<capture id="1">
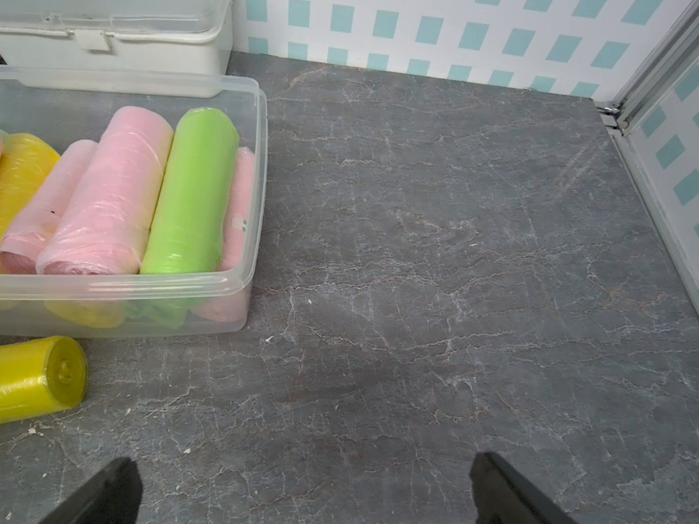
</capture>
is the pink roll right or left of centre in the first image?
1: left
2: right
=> 1
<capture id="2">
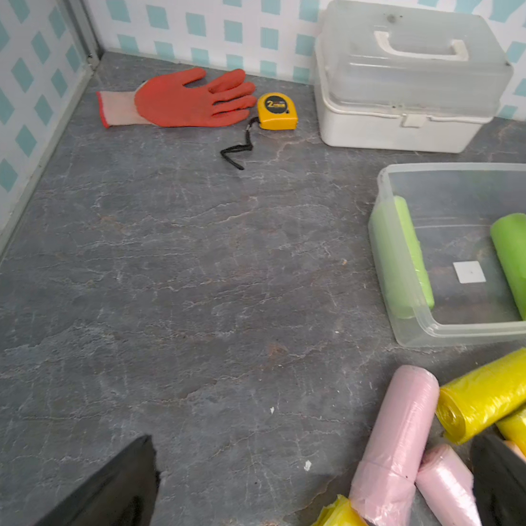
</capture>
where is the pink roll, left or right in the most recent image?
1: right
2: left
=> 1
